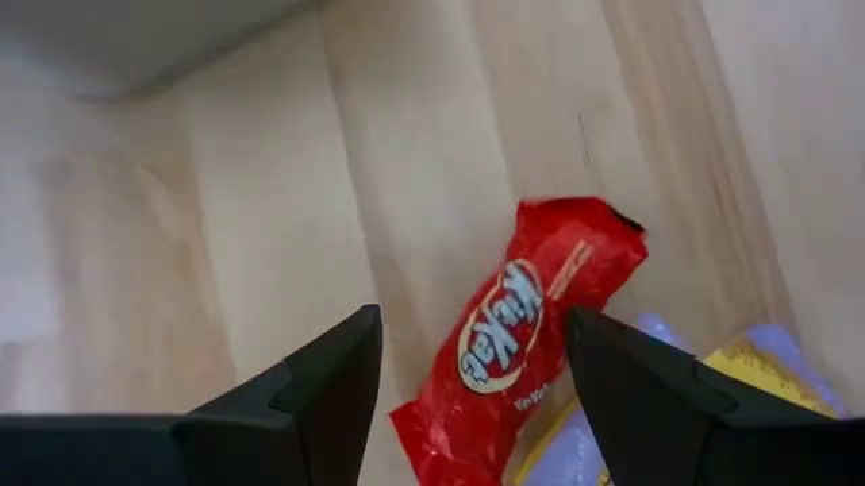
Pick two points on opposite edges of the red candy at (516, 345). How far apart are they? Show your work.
Real span ~ 2.9 cm
Endpoints: (463, 311), (560, 373)
Span in the image = sqrt((560 - 463)**2 + (373 - 311)**2) = 115 px
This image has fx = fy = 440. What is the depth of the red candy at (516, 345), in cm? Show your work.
Distance = focal length * real span / span in the image = 440 * 2.9 / 115 = 11.1 cm
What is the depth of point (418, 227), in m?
0.129
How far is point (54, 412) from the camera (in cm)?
11.7
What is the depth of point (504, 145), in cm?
13.3
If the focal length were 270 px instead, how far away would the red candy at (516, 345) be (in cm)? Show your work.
Distance = focal length * real span / span in the image = 270 * 2.9 / 115 = 6.8 cm
